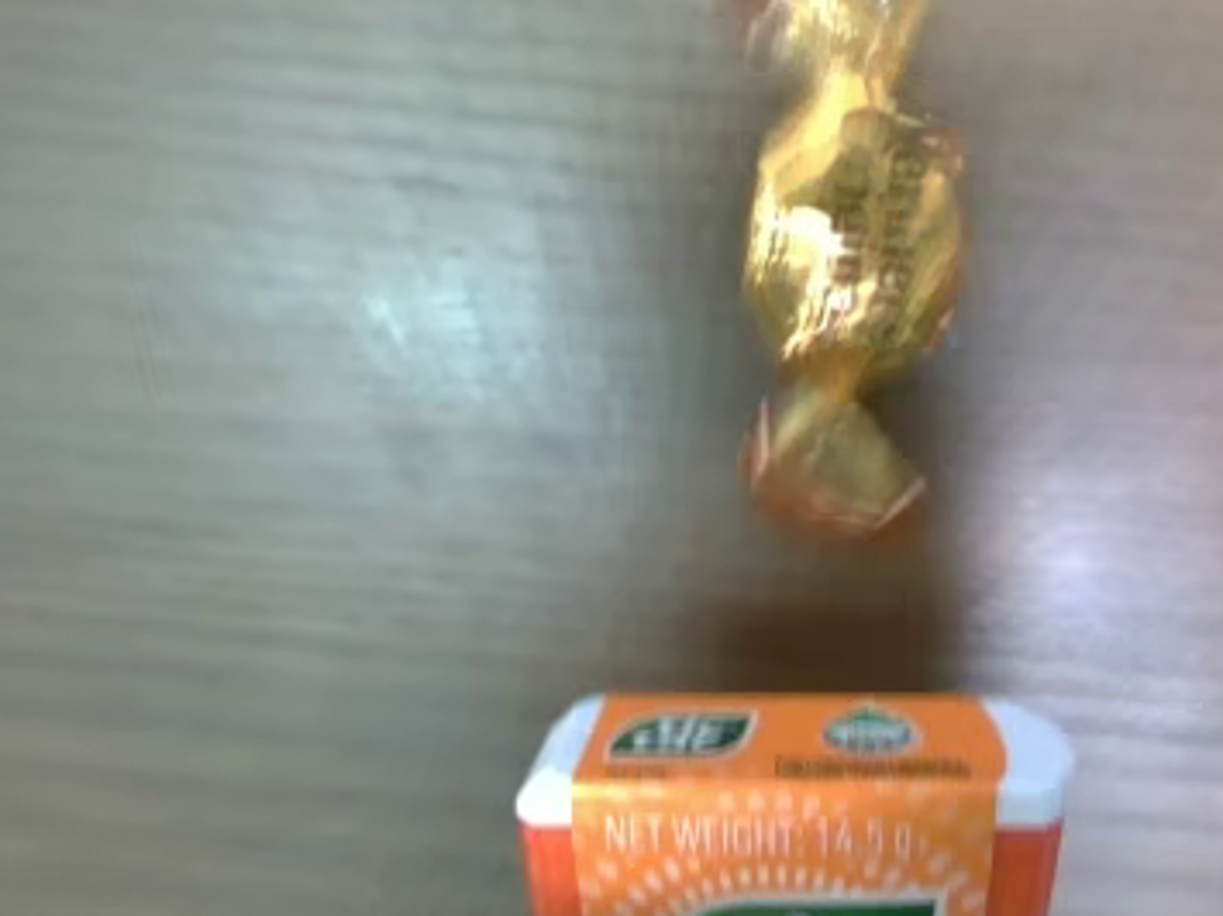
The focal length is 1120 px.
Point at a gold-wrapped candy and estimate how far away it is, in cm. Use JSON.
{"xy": [845, 256], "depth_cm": 9.3}
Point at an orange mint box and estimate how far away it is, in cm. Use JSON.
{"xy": [794, 900], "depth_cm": 6.9}
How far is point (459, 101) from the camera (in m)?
0.101
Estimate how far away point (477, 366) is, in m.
0.107
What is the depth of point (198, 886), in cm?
12.1
